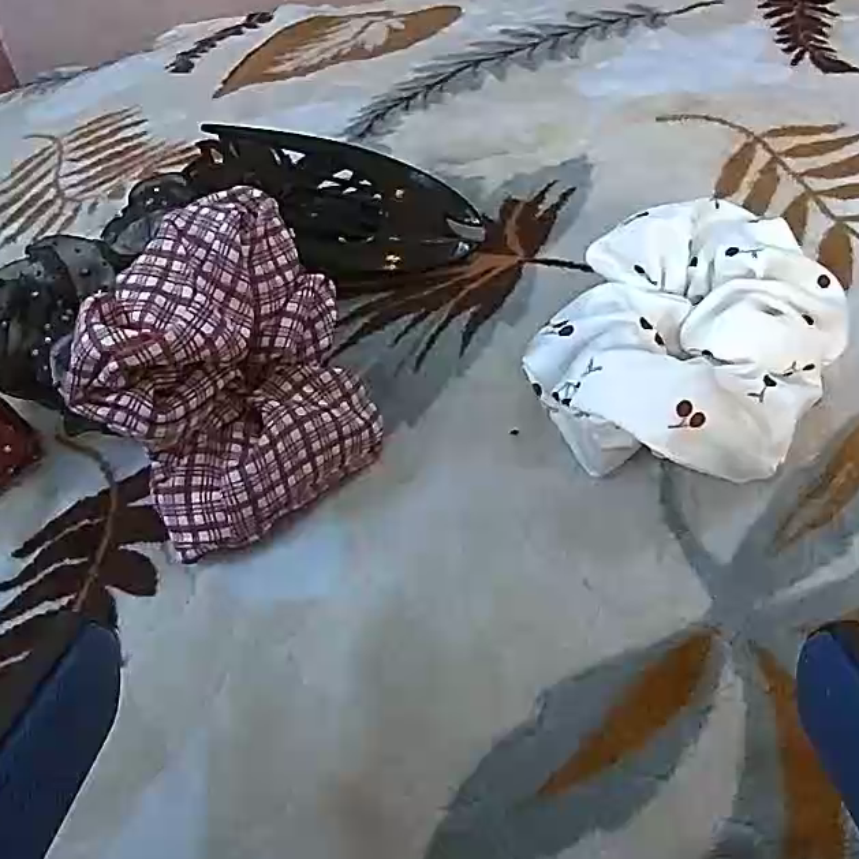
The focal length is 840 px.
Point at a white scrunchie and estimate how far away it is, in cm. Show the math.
Location: (709, 335)
Opposite edges: (588, 291), (802, 414)
Apparent span = sqrt((802 - 588)^2 + (414 - 291)^2) = 247 px
Real span: about 6.2 cm
Depth = focal length * real span / apparent span = 840 * 6.2 / 247 = 21.1 cm
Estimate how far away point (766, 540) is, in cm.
17.9
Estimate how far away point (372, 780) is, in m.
0.154
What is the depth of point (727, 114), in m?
0.333
